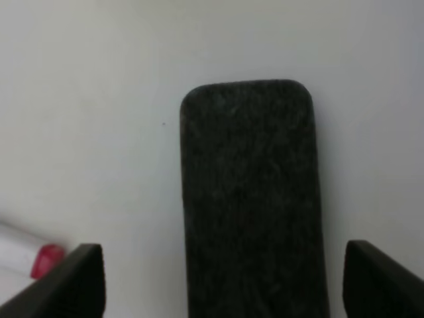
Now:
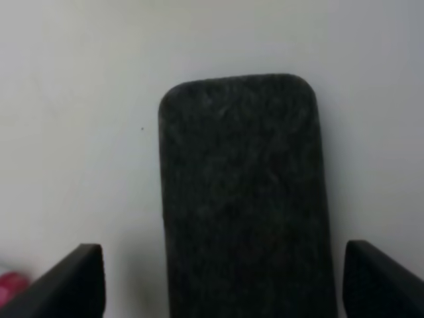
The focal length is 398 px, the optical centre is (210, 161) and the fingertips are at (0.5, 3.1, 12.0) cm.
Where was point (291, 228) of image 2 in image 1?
[289, 209]
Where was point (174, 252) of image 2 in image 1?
[192, 227]
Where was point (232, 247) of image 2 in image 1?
[237, 222]
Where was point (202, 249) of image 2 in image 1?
[215, 225]
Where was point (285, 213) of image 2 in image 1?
[285, 197]
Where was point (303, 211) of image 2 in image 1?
[300, 195]
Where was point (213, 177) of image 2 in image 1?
[225, 166]
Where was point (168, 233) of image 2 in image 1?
[187, 211]
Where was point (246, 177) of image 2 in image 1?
[253, 166]
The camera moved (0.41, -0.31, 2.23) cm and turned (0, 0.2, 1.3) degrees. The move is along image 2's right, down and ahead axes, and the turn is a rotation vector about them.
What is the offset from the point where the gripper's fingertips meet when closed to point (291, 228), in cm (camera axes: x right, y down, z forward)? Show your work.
In image 1: (289, 209)
Lens distortion: small
With the camera's turn undone = (289, 209) rotated by (0, -0.2, -1.3) degrees = (289, 207)
Parallax in y = 207 - 228 = -21 px
Pixels from centre = 207 - 161 = 46 px
Depth = (focal length * move down - pixels from centre * move ahead) / parallax = (398 * (-0.31) - 46 * 2.23) / (-21) = (-123.38 - 102.58) / (-21) = -225.96 / (-21) = 10.8 cm
Right of the camera = (x - centre x) * depth / focal length = (291 - 210) * 10.8 / 398 = 2.2 cm
Down from the camera = (y - centre y) * depth / focal length = (228 - 161) * 10.8 / 398 = 1.8 cm
From the fingertips = (right, down, depth) - fingertips = (2.2, 1.8, 10.8) - (0.5, 3.1, 12.0) = (1.7, -1.3, -1.2) cm
Between the fingers? maybe
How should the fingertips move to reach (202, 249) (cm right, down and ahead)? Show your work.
In image 1: (215, 225)
Lens distortion: small
With the camera's turn undone = (215, 225) rotated by (0, -0.2, -1.3) degrees = (215, 225)
Parallax in y = 225 - 249 = -24 px
Pixels from centre = 225 - 161 = 64 px
Depth = (focal length * move down - pixels from centre * move ahead) / parallax = (398 * (-0.31) - 64 * 2.23) / (-24) = (-123.38 - 142.72) / (-24) = -266.1 / (-24) = 11.1 cm
Right of the camera = (x - centre x) * depth / focal length = (202 - 210) * 11.1 / 398 = -0.2 cm
Down from the camera = (y - centre y) * depth / focal length = (249 - 161) * 11.1 / 398 = 2.5 cm
From the fingertips = (right, down, depth) - fingertips = (-0.2, 2.5, 11.1) - (0.5, 3.1, 12.0) = (-0.7, -0.6, -0.9) cm
Between the fingers? yes
